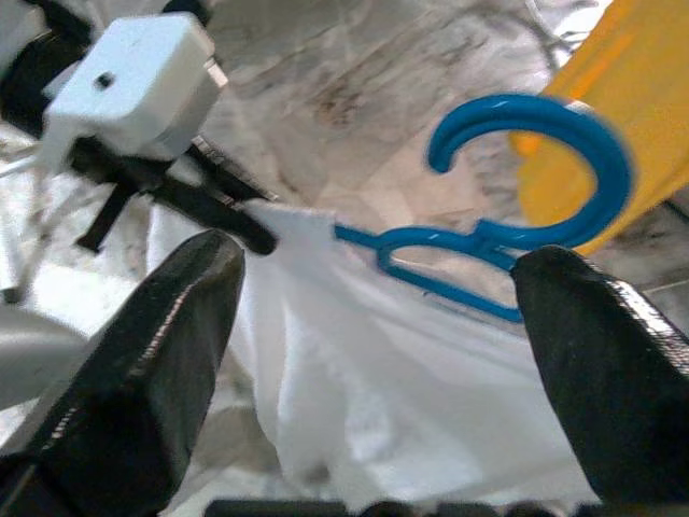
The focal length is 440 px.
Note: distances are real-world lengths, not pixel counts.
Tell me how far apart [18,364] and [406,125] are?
1.049m

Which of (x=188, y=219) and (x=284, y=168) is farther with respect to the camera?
(x=284, y=168)

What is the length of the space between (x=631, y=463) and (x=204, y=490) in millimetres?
857

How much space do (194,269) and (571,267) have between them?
0.072m

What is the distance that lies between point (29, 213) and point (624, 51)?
1233 mm

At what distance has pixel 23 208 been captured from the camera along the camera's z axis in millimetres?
989

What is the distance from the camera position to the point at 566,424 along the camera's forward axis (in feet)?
0.262

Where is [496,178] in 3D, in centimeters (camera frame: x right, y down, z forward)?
(39.2, -19.9, 113.1)

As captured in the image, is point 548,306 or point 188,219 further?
point 188,219

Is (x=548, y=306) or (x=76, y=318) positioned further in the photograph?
(x=76, y=318)

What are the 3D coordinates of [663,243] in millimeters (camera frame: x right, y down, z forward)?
(782, -27, 1069)

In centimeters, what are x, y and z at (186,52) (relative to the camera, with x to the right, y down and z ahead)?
(-5.3, -6.7, 14.3)

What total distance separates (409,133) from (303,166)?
0.313 m

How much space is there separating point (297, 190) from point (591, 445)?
1.013 metres

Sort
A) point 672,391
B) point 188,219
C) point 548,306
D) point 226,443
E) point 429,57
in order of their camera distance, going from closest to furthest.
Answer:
1. point 672,391
2. point 548,306
3. point 188,219
4. point 226,443
5. point 429,57

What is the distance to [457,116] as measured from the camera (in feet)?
0.460

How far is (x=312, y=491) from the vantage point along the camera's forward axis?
76.5 centimetres

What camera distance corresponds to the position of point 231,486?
77.7 cm

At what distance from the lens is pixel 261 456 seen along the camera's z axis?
2.637 feet

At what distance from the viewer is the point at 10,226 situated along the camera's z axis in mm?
967

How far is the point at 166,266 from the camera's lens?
0.259 feet

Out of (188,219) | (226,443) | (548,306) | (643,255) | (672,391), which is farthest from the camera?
(643,255)

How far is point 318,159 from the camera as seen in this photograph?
110.3 cm
